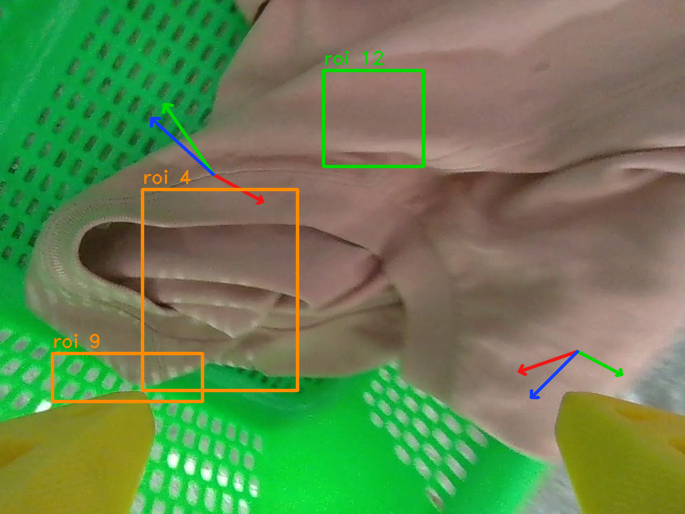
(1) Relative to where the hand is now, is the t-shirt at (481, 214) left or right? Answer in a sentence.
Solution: Relative to my fingers, the t-shirt at (481, 214) is on my right.
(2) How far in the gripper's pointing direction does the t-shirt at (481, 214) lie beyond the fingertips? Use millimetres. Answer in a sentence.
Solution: Only counting the approach direction, the t-shirt at (481, 214) is forward of the fingertip plane by 79 millimetres.
